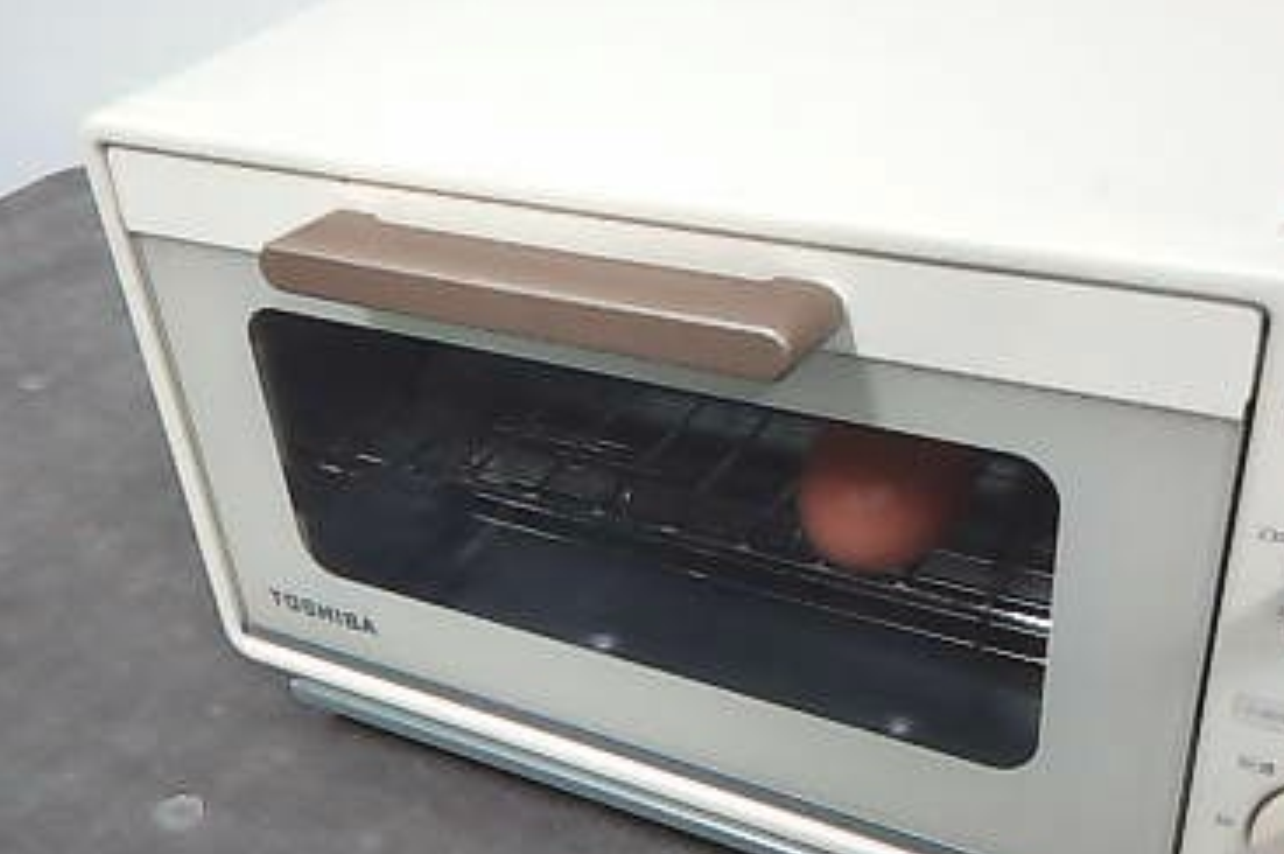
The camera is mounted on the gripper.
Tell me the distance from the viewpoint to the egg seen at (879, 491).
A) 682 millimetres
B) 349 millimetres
B) 349 millimetres
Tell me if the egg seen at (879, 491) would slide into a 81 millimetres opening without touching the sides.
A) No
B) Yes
B) Yes
